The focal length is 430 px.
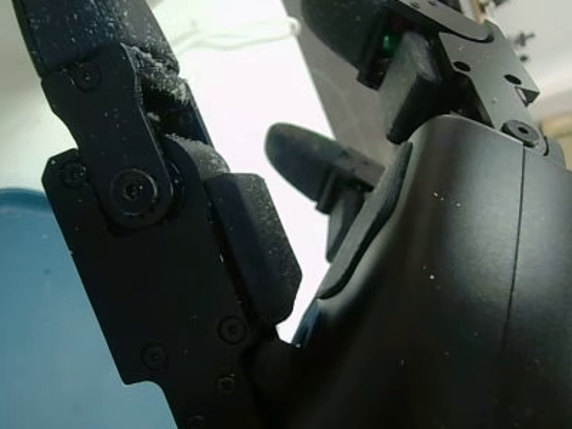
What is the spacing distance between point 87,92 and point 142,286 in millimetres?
34

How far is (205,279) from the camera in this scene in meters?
0.07

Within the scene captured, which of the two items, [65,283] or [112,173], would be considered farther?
[65,283]

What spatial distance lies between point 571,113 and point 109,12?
3.47 metres

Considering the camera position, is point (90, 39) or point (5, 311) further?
point (5, 311)

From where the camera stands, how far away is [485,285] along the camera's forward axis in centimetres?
6.2

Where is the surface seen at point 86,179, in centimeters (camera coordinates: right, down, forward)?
(-3.4, -0.6, 7.4)

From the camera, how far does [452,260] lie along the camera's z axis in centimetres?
6.3

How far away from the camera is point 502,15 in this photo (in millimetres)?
3099

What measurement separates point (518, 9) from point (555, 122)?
2.871 feet

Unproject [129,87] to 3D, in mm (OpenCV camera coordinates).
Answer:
(-26, -21, 73)

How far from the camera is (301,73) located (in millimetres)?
541

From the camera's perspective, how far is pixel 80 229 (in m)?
0.07

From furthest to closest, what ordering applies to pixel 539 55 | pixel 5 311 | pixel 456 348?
pixel 539 55 → pixel 5 311 → pixel 456 348

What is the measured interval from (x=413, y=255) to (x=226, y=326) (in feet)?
0.11

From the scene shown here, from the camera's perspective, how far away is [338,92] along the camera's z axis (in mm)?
2344

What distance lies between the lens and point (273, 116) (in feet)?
1.50

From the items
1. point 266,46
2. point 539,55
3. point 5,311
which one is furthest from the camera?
point 539,55

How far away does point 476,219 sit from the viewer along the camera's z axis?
0.07m

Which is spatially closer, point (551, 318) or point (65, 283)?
point (551, 318)

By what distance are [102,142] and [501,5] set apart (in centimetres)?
374.6

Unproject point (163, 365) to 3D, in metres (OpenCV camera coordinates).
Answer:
(-0.021, 0.025, 0.073)

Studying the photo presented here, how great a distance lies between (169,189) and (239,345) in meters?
0.03
